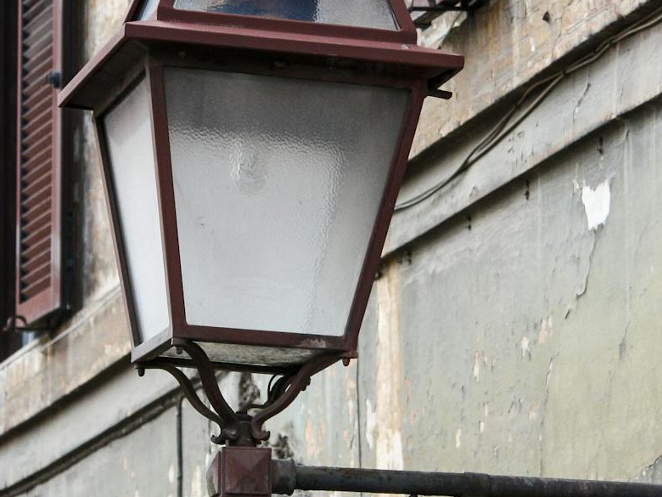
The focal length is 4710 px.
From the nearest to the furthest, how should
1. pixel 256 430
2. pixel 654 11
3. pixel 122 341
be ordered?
1. pixel 256 430
2. pixel 654 11
3. pixel 122 341

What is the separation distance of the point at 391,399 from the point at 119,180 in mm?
3931

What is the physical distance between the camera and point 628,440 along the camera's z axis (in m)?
8.19

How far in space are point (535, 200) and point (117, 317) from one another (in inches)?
144

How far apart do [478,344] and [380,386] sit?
2.64ft

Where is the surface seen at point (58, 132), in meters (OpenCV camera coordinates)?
(-0.80, -0.34, 13.79)

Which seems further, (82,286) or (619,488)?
(82,286)

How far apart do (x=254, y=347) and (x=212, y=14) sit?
0.41m

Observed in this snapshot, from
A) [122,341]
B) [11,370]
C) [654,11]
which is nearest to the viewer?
[654,11]

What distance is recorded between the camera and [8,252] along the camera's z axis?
1507 cm

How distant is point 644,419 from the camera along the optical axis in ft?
26.6

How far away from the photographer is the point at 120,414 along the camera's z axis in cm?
1269

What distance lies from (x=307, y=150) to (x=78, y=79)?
1.18 ft

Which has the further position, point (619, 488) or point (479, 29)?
point (479, 29)

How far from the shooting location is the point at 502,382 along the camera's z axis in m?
9.07

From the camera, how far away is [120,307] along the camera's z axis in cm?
1222

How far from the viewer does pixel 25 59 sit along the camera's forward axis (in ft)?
48.6

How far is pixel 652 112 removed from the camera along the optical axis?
8.23 meters

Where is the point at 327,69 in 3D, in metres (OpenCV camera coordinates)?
(0.00, -0.22, 5.78)

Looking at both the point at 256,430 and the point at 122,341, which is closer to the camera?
the point at 256,430

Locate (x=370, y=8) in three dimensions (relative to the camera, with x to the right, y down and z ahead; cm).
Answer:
(5, -30, 593)

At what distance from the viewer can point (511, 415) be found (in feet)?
29.4

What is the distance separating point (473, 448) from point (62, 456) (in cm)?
453
